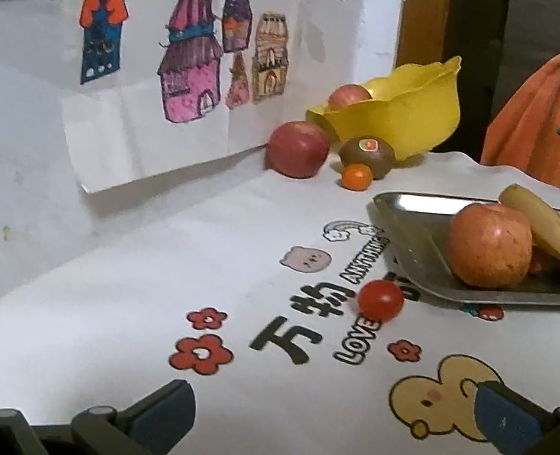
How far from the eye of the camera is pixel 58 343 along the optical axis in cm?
20.4

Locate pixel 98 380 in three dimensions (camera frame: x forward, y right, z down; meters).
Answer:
(0.185, -0.087, 0.068)

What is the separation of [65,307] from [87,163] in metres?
0.097

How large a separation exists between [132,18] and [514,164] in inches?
33.64

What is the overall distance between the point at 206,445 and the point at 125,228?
8.39 inches

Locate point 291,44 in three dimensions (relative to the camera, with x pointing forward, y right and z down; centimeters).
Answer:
(50.5, 0.9, -22.4)

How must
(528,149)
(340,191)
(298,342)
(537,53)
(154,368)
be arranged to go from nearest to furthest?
(154,368) < (298,342) < (340,191) < (537,53) < (528,149)

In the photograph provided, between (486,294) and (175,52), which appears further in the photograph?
(175,52)

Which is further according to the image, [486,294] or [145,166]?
[145,166]

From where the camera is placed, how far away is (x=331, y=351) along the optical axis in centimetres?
21.8

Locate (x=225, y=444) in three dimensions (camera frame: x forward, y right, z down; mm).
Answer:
(159, -24, 85)

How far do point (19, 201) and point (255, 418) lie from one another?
195 mm

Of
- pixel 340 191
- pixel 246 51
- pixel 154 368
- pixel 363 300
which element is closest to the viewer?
pixel 154 368

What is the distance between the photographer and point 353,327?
0.239 meters

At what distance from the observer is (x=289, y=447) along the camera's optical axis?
0.160 m

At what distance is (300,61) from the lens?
0.540 m

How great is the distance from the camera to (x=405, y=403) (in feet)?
0.603

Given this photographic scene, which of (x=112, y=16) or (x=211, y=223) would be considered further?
(x=211, y=223)

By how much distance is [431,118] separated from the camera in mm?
516

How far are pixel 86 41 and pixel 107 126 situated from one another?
0.207 feet

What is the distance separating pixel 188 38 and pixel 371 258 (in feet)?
0.777

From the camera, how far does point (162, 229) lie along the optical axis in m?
0.339

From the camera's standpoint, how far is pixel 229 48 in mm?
390
